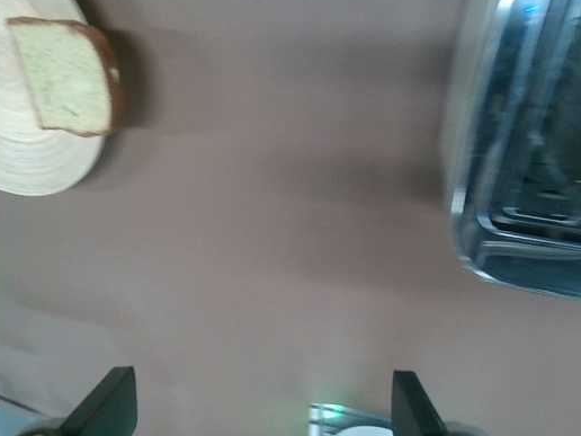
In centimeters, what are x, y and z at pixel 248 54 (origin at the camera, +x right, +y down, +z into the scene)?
(-4.2, -16.1, 43.2)

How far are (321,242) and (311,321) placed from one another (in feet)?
0.412

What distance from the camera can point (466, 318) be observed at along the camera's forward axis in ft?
1.673

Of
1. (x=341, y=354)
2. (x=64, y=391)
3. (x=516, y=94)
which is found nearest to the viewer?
(x=516, y=94)

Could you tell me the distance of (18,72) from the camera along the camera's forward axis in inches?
19.73

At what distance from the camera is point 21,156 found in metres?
0.543

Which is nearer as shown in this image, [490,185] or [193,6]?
[490,185]

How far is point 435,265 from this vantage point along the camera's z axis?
1.599ft

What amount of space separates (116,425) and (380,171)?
36.8 centimetres

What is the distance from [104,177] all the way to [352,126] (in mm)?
324

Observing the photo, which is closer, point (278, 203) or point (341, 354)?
point (278, 203)

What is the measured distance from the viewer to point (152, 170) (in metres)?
0.530

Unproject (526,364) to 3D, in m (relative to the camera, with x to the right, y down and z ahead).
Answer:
(0.286, 0.178, 0.519)

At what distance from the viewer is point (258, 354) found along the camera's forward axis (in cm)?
63.6

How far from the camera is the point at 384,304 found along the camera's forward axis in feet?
1.745

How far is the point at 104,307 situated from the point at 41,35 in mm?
406

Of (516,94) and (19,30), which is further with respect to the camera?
(19,30)

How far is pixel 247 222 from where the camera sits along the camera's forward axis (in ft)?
1.732

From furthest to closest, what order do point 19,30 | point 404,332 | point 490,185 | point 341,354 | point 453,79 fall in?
point 341,354 > point 404,332 > point 19,30 > point 453,79 > point 490,185

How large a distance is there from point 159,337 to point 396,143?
0.472m

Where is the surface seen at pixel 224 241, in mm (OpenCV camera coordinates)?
(-83, 30, 551)

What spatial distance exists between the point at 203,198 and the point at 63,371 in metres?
0.514

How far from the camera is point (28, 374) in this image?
0.839 metres
